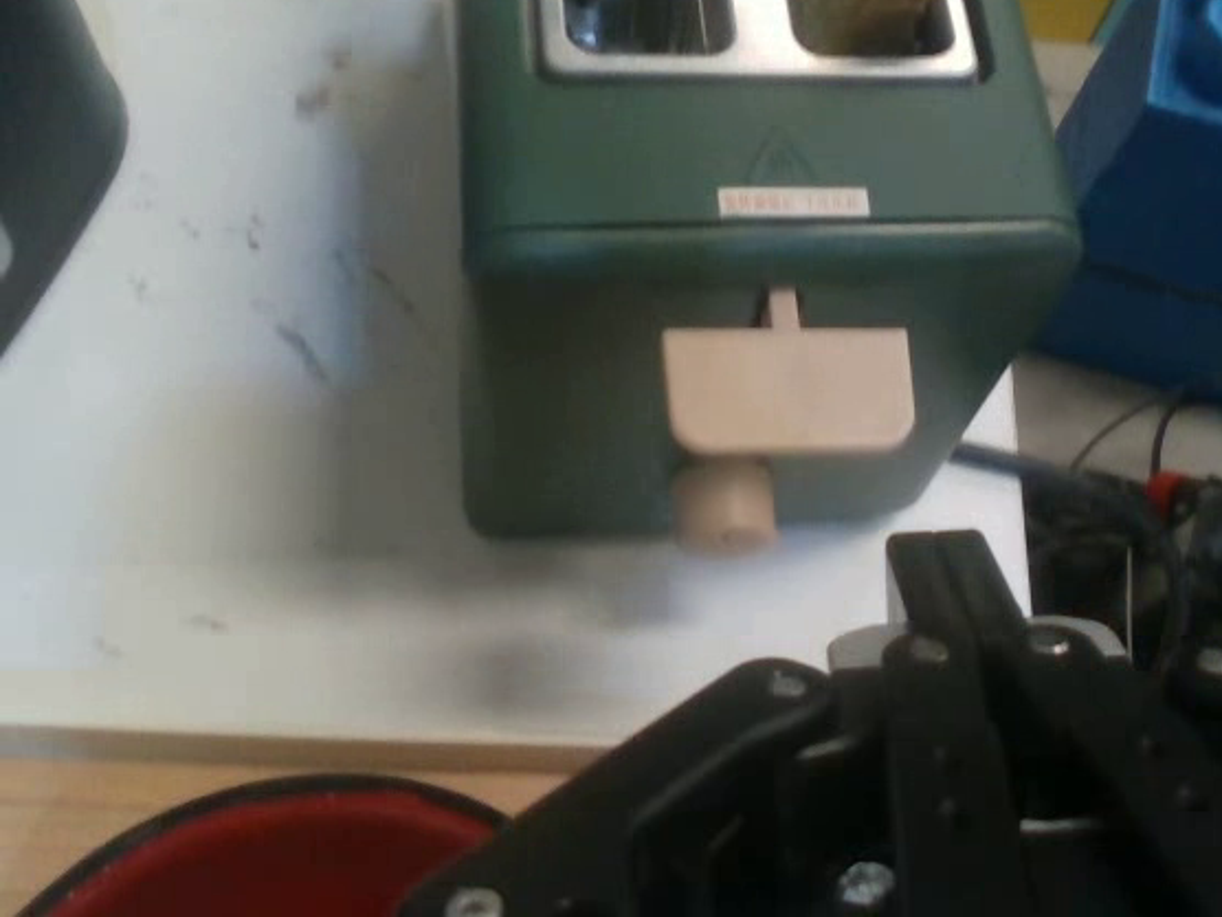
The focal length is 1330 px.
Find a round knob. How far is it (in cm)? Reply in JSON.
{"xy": [724, 504], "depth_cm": 33.4}
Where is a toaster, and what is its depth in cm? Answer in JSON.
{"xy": [618, 192], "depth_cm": 25.7}
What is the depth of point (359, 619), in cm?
36.8
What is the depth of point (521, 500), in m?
0.353
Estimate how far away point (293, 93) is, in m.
0.442
